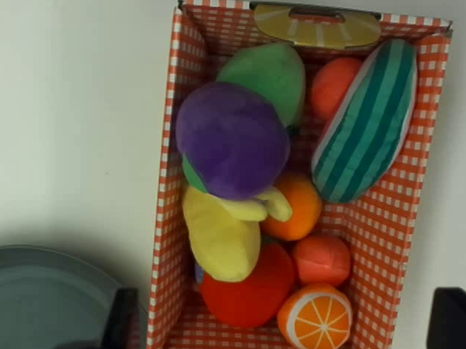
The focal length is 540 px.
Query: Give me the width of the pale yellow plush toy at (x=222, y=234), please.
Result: 5.9 centimeters
